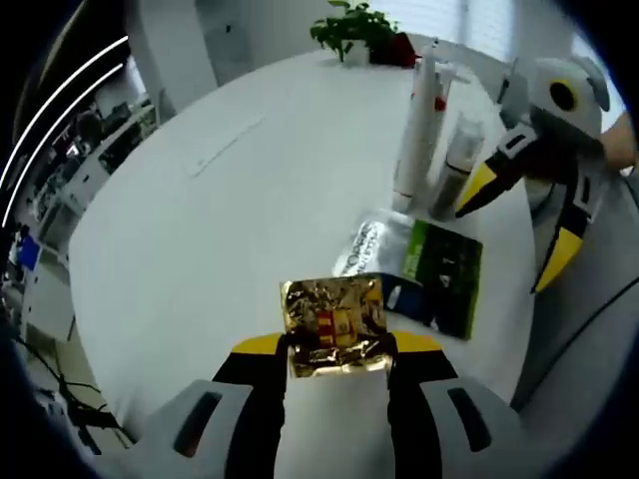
1. Is the spot at pixel [251, 65] farther from the camera than the white table near [230, 220], or is it the other way around?
the spot at pixel [251, 65]
2. Compare the depth of the spot at pixel [355, 142] and the gold packet near [333, 325]; which is closer to the camera?
the gold packet near [333, 325]
3. Does the spot at pixel [197, 291] appear deeper in the image than the spot at pixel [276, 338]?
yes
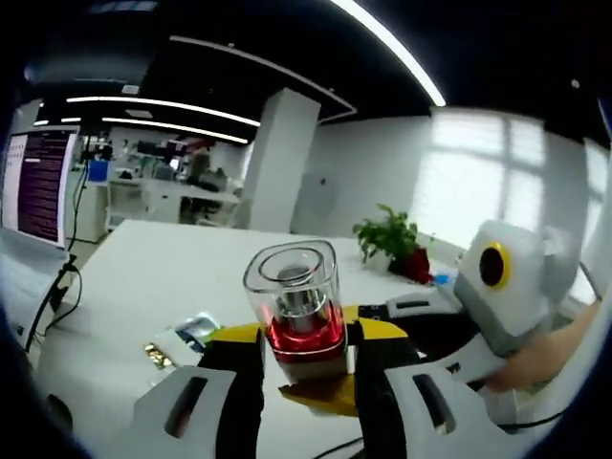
4. Is the skincare bottle near [295, 287] farther from the camera than the white table near [154, 277], or is it the other way around?
the white table
5. Compare the depth of the potted plant near [393, 238] and the spot at pixel [146, 211]; which is closer to the camera?
the potted plant near [393, 238]
6. Does the spot at pixel [462, 350] appear deeper in the image than the spot at pixel [357, 285]?
no
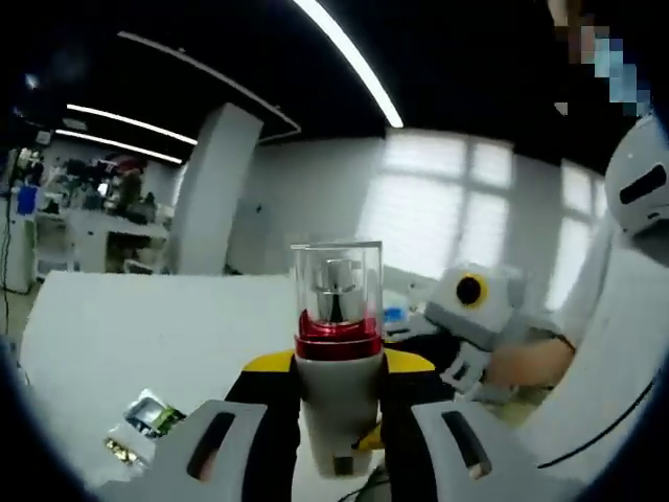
7. Is the spot at pixel [415, 255] farther from the camera than the skincare bottle near [337, 345], or is it the other way around?
the spot at pixel [415, 255]
8. Compare the depth of the spot at pixel [181, 210] and the spot at pixel [200, 315]; which is closer to the camera?
the spot at pixel [200, 315]
9. Does the spot at pixel [352, 235] appear deeper in the image than the spot at pixel [287, 213]?
no
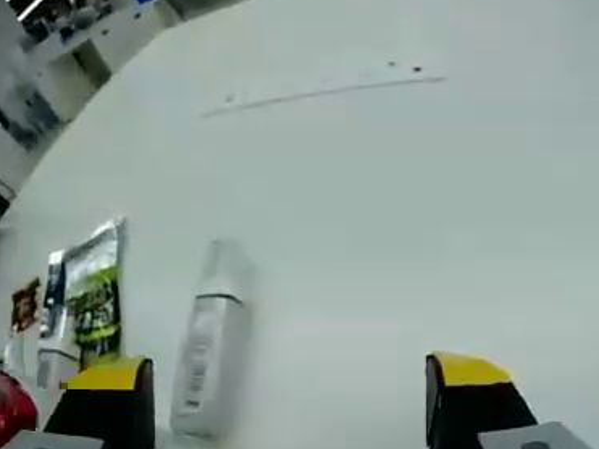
10. Is the spot at pixel [433, 230] farther from the camera than the spot at pixel [171, 197], or is it the other way around?
the spot at pixel [171, 197]
11. Compare the depth of the spot at pixel [28, 315] and the spot at pixel [215, 356]; which is closer to the camera?
the spot at pixel [215, 356]
12. Does the spot at pixel [349, 214] appear deeper in the image than the spot at pixel [538, 7]?
no
